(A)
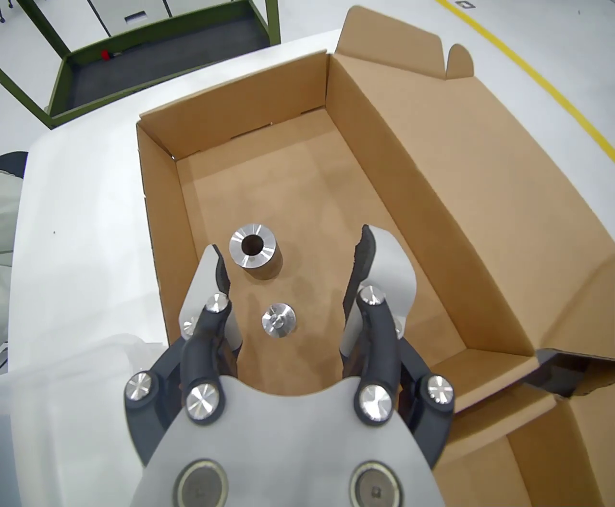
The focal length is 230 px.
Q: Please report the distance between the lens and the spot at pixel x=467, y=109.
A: 279 millimeters
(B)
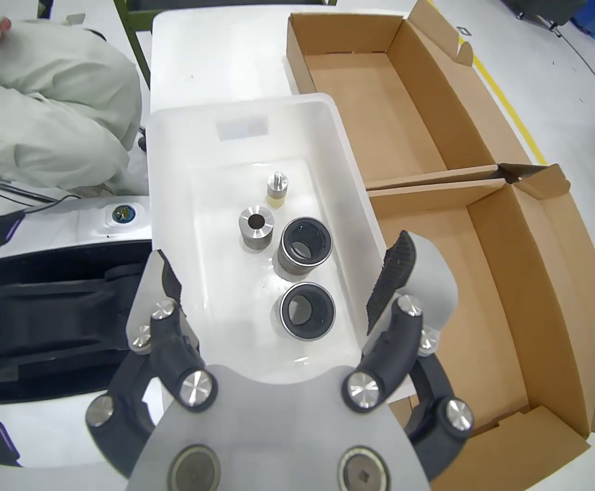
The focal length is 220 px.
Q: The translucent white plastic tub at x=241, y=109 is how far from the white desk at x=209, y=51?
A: 265 millimeters
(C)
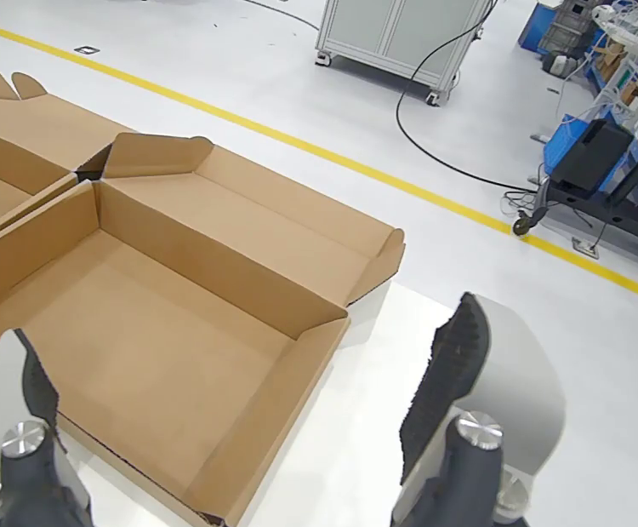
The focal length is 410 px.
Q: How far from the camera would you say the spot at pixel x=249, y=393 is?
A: 378 millimeters
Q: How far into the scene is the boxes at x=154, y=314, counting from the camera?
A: 411 millimeters
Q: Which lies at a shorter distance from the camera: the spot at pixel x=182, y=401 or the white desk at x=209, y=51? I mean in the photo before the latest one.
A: the spot at pixel x=182, y=401
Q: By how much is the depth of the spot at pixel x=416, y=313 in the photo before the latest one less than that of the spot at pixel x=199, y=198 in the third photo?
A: 446 millimeters
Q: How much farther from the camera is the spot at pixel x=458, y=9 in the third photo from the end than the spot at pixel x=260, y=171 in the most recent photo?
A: 746 millimeters
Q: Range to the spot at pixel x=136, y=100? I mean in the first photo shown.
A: 337 millimeters
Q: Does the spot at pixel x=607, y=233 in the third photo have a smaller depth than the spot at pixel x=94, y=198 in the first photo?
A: no
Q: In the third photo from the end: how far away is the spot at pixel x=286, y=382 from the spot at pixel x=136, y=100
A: 440 millimeters
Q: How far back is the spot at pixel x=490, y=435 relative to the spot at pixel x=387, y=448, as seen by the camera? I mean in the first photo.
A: 66 millimeters
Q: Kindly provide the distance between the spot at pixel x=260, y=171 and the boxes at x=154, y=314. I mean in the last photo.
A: 308 millimeters
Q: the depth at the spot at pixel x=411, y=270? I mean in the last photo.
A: 1531 millimeters
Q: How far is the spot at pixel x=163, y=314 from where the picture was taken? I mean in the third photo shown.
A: 414 millimeters
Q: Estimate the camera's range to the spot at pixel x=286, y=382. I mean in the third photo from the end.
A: 191 millimeters
